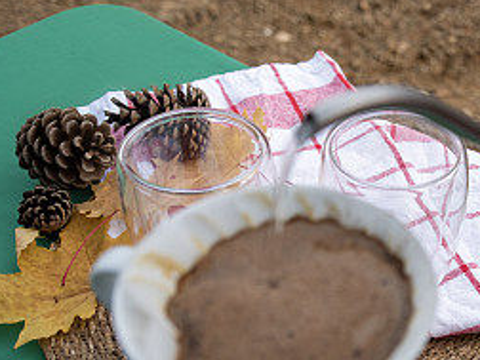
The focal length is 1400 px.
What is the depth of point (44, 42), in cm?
100.5
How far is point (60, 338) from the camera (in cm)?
77.4
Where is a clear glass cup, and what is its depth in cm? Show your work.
Pixel: (402, 174)
Edge pixels: (341, 120), (460, 223)
Apparent size = √((460 - 341)² + (223 - 120)²) = 157 px
True size ≈ 8.5 cm
Depth = focal length × true size / apparent size = 1400 × 8.5 / 157 = 75.8 cm
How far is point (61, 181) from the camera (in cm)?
84.1
